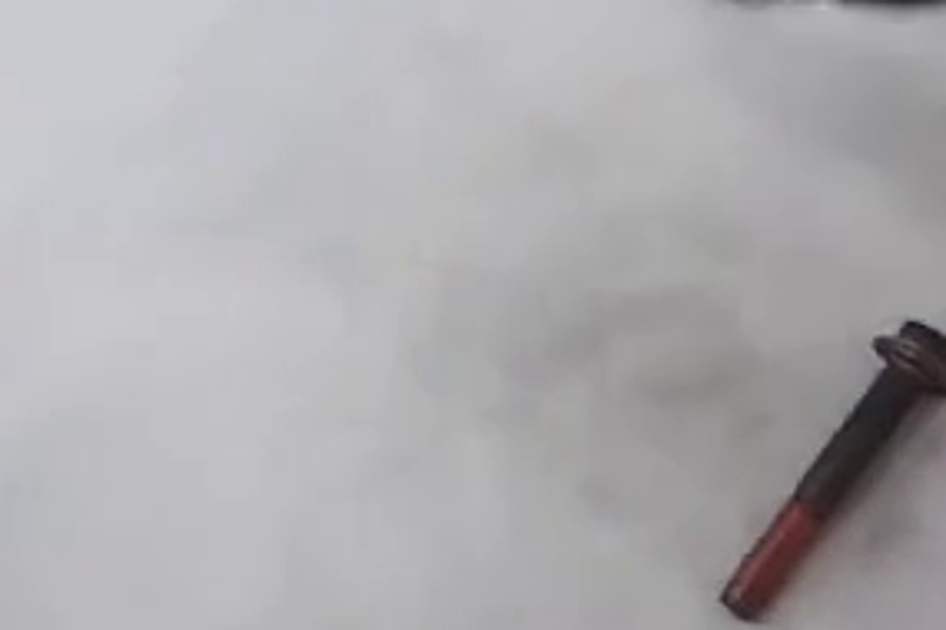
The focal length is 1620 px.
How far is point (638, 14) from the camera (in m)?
0.424
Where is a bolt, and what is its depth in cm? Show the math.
Pixel: (921, 359)
Edge pixels: (722, 595), (940, 333)
Size in pixels = √((940 − 722)² + (595 − 333)²) = 341 px
Actual size ≈ 7.3 cm
Distance = focal length × actual size / size in pixels = 1620 × 7.3 / 341 = 34.7 cm
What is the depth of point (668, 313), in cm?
38.4
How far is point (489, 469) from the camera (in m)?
0.381
